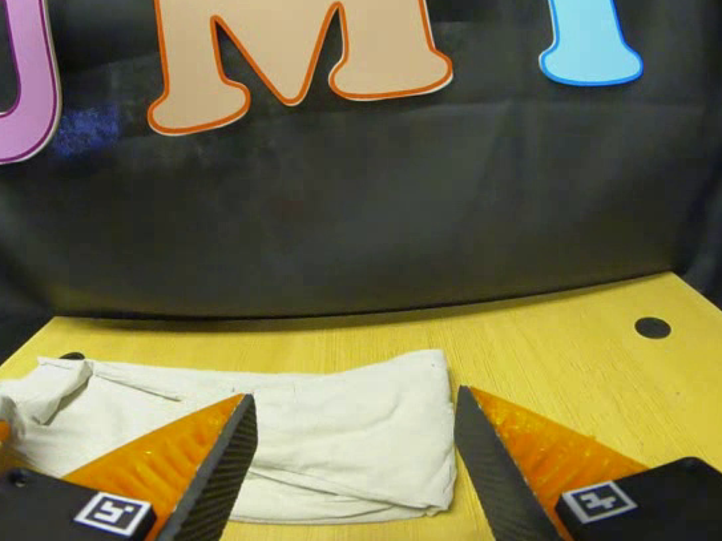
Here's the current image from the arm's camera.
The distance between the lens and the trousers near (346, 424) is 41.2 cm.
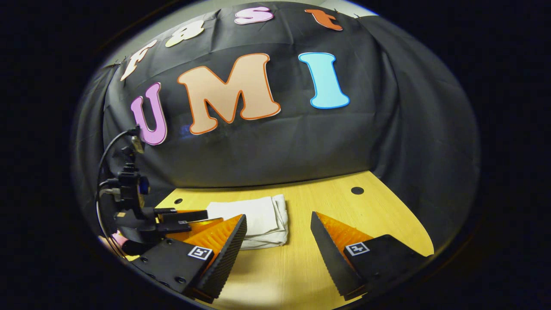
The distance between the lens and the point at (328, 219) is 12.7 cm.
